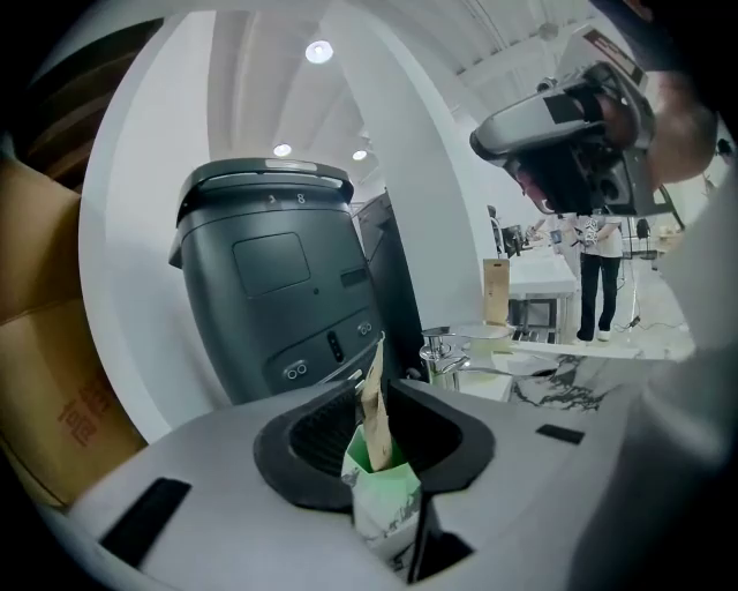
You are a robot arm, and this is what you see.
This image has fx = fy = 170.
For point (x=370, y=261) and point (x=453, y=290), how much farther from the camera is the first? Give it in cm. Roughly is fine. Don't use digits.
Forty-five centimetres

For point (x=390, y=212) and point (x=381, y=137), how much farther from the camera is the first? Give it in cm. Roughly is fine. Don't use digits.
Twenty-five centimetres

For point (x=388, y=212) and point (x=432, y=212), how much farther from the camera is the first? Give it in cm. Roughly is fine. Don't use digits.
Twenty-nine centimetres

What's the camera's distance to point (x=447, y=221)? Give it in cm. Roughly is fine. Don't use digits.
Forty-two centimetres

